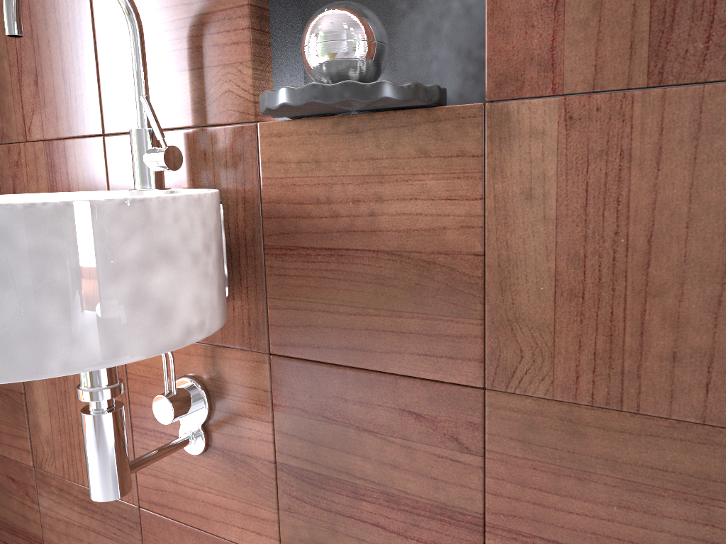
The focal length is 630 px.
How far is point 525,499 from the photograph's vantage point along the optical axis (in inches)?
27.9

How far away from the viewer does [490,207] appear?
680 millimetres

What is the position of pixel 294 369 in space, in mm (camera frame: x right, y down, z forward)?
(-94, 133, 860)

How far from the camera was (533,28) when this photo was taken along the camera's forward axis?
627 mm

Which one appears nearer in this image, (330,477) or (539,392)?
(539,392)

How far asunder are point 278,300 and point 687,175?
515mm

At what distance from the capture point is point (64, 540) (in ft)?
4.07

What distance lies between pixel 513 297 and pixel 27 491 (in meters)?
1.13

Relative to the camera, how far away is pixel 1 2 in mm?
1082

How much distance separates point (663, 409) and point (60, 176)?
0.97 m

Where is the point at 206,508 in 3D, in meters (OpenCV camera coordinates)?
(-0.25, 0.38, 1.00)

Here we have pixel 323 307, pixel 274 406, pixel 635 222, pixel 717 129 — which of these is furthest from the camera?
pixel 274 406

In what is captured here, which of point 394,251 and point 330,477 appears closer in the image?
point 394,251

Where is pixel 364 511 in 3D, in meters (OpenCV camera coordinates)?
(0.00, 0.32, 0.84)

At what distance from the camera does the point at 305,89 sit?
0.65 metres

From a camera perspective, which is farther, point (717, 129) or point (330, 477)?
point (330, 477)

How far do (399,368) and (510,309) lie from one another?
164 mm

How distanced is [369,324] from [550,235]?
251mm

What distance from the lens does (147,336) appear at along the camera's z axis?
2.12 ft

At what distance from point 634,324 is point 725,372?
9cm

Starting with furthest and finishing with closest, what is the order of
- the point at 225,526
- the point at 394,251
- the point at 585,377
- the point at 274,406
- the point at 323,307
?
the point at 225,526 → the point at 274,406 → the point at 323,307 → the point at 394,251 → the point at 585,377

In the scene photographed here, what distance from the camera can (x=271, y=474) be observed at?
915 mm

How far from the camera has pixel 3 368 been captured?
579 millimetres
